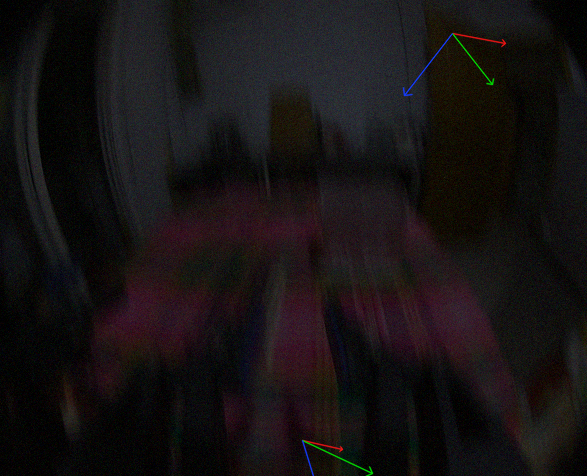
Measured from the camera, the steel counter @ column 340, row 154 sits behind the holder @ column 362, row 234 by 99.3 cm.
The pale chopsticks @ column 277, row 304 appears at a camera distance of 33.7 cm.
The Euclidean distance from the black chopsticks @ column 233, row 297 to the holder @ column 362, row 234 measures 23.2 cm.
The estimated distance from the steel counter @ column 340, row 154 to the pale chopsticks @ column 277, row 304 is 125.5 cm.
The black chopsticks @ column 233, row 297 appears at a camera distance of 35.8 cm.
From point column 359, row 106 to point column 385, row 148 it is 43.4 cm.
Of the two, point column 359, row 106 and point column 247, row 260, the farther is point column 359, row 106.
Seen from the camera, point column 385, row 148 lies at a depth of 141.1 cm.
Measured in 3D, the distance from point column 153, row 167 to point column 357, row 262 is 147.1 cm.
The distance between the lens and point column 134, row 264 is 43.1 cm.
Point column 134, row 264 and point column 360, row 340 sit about 52.5 cm from each other.
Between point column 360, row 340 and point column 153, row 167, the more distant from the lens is point column 153, row 167.
